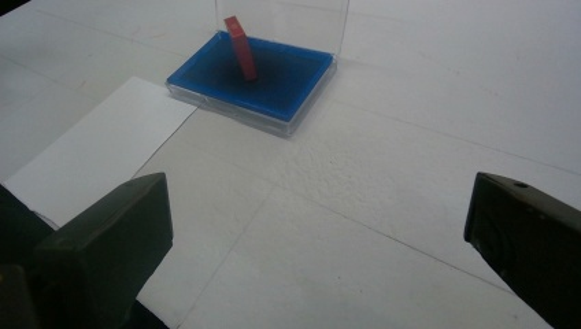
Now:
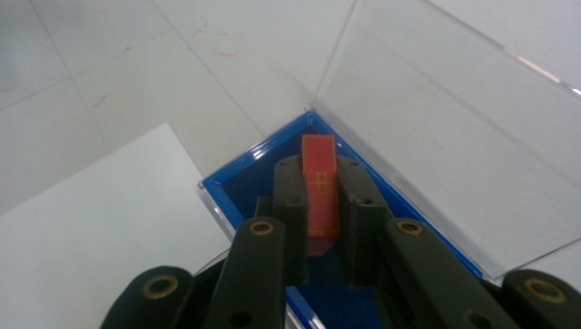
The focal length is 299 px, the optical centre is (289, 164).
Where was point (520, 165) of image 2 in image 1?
[346, 20]
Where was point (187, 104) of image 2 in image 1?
[143, 65]
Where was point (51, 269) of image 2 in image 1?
[87, 161]
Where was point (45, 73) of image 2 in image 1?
[35, 85]
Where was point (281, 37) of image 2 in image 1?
[191, 17]
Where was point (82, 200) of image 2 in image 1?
[93, 127]
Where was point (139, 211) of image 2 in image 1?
[133, 118]
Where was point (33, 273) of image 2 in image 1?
[76, 167]
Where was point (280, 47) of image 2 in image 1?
[192, 21]
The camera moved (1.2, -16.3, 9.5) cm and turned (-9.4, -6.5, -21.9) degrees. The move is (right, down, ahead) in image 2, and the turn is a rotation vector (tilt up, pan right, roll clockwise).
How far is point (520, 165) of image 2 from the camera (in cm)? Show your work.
Match in image 1: (346, 20)
Lens distortion: small
Corrected for the turn = (346, 20) rotated by (9.4, 6.5, 21.9) degrees = (456, -8)
Parallax in y = -8 − 165 = -173 px
Pixels from centre = -8 − 164 = -172 px
Depth = (focal length × move down − pixels from centre × move ahead) ÷ parallax = (299 × (-16.3) − (-172) × 9.5) ÷ (-173) = (-4873.7 − (-1634)) ÷ (-173) = -3239.7 ÷ (-173) = 18.7 cm
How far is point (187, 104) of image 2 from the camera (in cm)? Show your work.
Match in image 1: (143, 65)
Lens distortion: small
Corrected for the turn = (143, 65) rotated by (9.4, 6.5, 21.9) degrees = (230, -31)
Parallax in y = -31 − 104 = -135 px
Pixels from centre = -31 − 164 = -195 px
Depth = (focal length × move down − pixels from centre × move ahead) ÷ parallax = (299 × (-16.3) − (-195) × 9.5) ÷ (-135) = (-4873.7 − (-1852.5)) ÷ (-135) = -3021.2 ÷ (-135) = 22.4 cm
